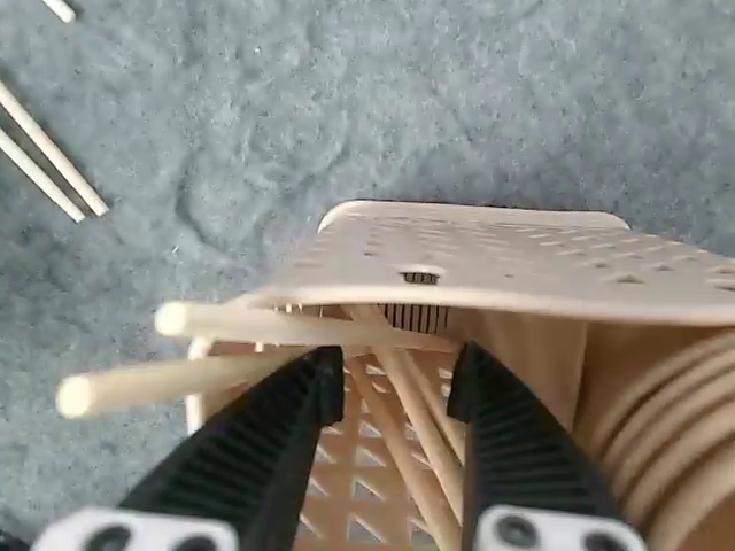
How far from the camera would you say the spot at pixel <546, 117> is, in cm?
23.9
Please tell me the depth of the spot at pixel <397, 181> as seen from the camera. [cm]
24.2
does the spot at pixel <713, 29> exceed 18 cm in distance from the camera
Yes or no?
yes
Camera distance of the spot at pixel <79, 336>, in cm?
25.0
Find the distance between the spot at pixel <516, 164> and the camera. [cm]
24.4
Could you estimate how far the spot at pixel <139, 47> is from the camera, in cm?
22.0
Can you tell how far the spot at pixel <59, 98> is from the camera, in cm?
22.4
